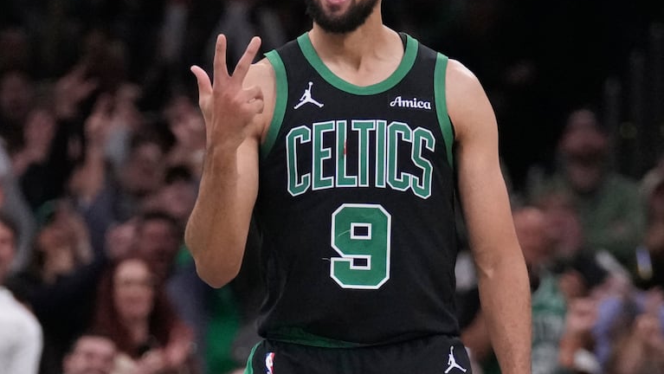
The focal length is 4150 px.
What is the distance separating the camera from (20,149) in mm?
23928

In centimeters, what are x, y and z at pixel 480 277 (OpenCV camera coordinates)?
(37, 22, 1031)

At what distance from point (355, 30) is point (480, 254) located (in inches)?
24.9

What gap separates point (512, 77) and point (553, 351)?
7.09 meters

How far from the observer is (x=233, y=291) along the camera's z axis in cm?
2106

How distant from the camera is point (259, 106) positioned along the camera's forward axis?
9422mm

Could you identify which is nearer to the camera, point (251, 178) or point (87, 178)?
point (251, 178)

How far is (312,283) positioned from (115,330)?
32.7 ft

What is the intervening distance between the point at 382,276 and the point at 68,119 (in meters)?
13.5

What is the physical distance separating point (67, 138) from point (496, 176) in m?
13.1

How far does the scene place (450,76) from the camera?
1034 centimetres

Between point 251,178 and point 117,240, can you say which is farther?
point 117,240

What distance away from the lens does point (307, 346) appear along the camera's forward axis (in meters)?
10.1

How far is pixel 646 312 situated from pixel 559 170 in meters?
4.09

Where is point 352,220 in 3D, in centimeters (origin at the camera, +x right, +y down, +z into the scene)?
(5, 8, 1002)

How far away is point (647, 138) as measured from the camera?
89.9 ft

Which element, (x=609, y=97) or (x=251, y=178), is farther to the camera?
(x=609, y=97)

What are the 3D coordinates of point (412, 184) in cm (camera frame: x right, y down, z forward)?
(20, -1, 1006)

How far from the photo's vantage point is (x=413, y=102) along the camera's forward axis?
1017 centimetres

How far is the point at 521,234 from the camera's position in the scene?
68.5 ft

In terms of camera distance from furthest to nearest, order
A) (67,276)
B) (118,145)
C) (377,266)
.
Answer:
(118,145), (67,276), (377,266)

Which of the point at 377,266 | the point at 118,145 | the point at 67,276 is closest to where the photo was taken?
the point at 377,266

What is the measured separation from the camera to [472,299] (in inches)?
814
